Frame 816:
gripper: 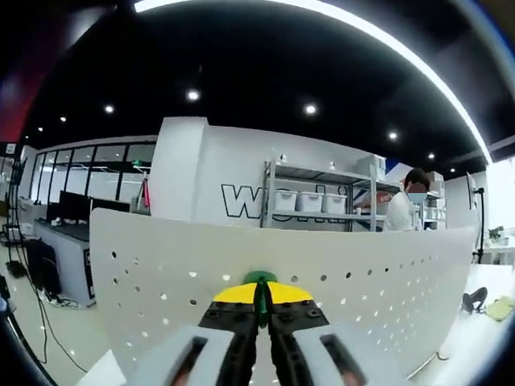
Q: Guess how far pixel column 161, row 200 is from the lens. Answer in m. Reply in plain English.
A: The range from the camera to pixel column 161, row 200 is 2.17 m.
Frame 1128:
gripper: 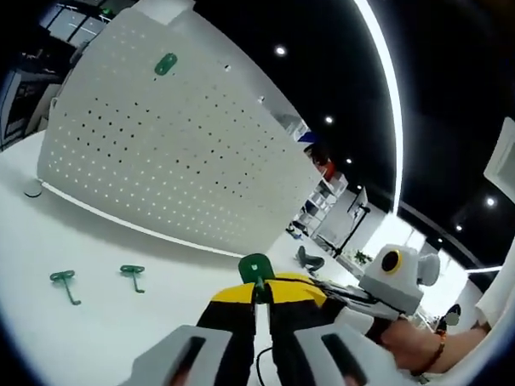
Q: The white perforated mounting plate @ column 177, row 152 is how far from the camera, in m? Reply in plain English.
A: Seen from the camera, the white perforated mounting plate @ column 177, row 152 lies at a depth of 0.31 m.
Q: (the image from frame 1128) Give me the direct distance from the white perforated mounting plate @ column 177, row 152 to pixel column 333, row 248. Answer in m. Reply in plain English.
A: The vector from the white perforated mounting plate @ column 177, row 152 to pixel column 333, row 248 has a length of 2.06 m.
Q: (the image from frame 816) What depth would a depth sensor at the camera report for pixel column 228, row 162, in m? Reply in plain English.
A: The distance from the camera to pixel column 228, row 162 is 2.67 m.
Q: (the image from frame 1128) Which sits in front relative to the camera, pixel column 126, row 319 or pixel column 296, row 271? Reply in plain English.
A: Between pixel column 126, row 319 and pixel column 296, row 271, the one closer to the camera is pixel column 126, row 319.
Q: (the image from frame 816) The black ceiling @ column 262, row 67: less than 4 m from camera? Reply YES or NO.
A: YES
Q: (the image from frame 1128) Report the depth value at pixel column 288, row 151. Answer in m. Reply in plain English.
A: The z-distance from the camera to pixel column 288, row 151 is 0.46 m.
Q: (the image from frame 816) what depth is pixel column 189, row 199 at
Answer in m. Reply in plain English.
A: The range from the camera to pixel column 189, row 199 is 2.23 m.
